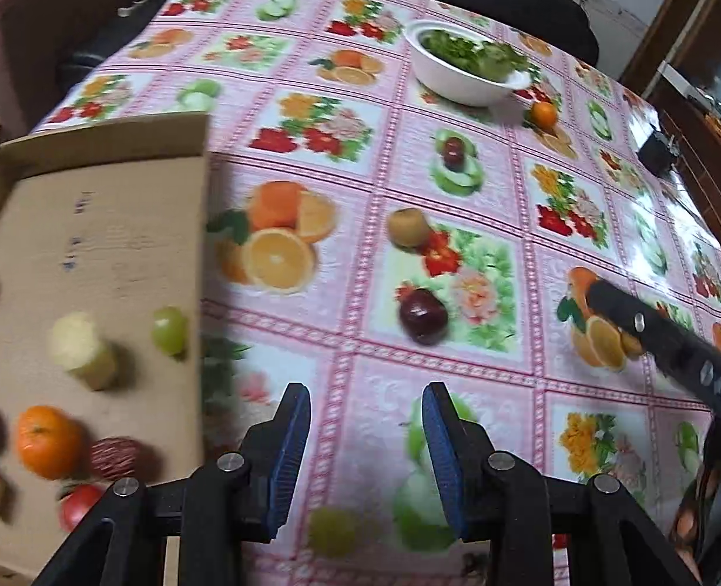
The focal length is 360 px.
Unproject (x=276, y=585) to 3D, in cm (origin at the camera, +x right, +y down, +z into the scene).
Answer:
(-4.0, 13.6, 12.6)

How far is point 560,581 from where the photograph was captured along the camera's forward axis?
137mm

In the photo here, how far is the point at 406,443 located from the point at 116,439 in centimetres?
14.3

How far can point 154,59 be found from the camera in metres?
0.304

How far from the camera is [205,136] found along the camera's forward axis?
9.14 inches

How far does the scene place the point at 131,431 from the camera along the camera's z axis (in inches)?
5.65

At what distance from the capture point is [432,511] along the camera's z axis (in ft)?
0.518

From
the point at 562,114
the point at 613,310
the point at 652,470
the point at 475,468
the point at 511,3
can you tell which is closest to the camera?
the point at 475,468

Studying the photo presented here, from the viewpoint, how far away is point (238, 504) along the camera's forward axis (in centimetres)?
6.7

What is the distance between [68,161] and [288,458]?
29.0cm

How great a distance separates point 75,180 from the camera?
0.684 feet

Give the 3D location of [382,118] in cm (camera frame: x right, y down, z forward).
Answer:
(1.9, -16.0, 30.5)

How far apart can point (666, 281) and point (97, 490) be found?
0.485m

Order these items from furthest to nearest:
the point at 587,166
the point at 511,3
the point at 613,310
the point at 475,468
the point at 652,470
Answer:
1. the point at 511,3
2. the point at 587,166
3. the point at 652,470
4. the point at 613,310
5. the point at 475,468

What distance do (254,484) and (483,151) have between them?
1.073ft

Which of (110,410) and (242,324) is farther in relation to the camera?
(242,324)

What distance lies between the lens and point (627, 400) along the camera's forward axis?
20.9 centimetres

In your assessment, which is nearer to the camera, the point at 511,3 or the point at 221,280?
the point at 221,280

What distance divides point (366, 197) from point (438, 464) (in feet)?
0.655

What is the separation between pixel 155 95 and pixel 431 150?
27.3 cm

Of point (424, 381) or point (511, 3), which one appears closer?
point (424, 381)

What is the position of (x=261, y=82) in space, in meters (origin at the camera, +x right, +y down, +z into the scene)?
(-0.098, -0.209, 0.307)

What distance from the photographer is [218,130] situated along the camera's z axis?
26.6 centimetres
